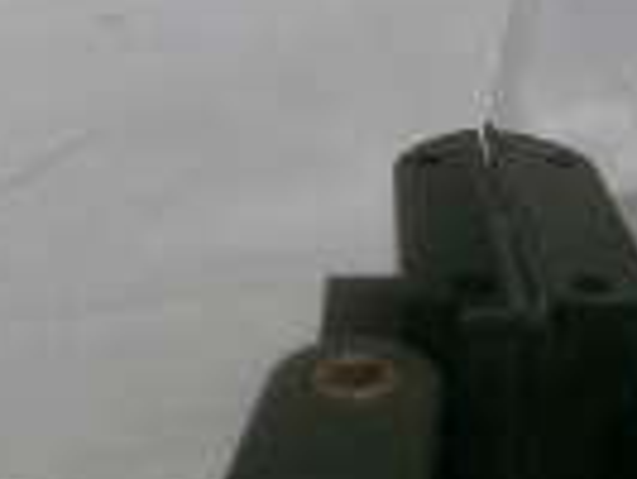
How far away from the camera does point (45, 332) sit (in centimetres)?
15.6

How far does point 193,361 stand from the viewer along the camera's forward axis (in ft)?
0.501

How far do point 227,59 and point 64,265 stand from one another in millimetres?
46

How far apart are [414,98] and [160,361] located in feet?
0.205

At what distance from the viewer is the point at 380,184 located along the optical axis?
16.9 cm

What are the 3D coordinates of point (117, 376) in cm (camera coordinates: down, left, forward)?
(2.0, 2.9, 15.2)

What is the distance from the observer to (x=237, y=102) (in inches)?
7.00

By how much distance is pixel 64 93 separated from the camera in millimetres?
179

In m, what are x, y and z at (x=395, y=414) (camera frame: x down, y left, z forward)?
(0.013, -0.006, 0.076)

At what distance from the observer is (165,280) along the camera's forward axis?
160mm

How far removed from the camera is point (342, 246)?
16.3 centimetres

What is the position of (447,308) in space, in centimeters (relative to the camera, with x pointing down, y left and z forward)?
(0.6, -1.1, 8.8)

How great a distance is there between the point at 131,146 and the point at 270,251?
1.19 inches

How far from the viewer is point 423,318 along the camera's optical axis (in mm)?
89

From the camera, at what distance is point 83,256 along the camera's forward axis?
163 millimetres
